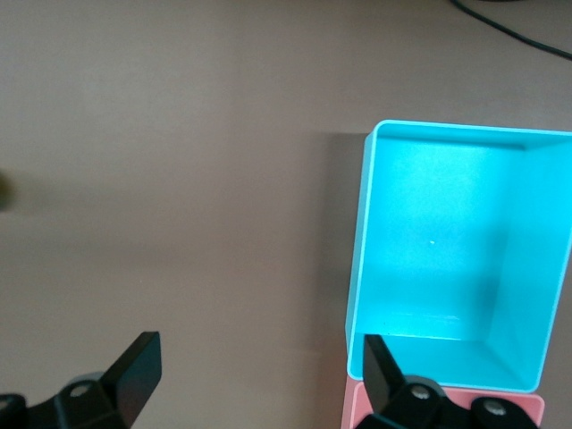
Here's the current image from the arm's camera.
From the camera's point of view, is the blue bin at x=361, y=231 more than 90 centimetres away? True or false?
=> False
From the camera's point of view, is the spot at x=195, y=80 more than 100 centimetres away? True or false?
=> False
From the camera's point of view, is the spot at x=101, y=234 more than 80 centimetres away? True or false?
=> False
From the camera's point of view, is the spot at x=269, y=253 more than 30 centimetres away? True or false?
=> True
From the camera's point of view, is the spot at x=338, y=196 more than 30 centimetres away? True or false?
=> True
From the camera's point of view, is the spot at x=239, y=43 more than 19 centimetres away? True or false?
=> True
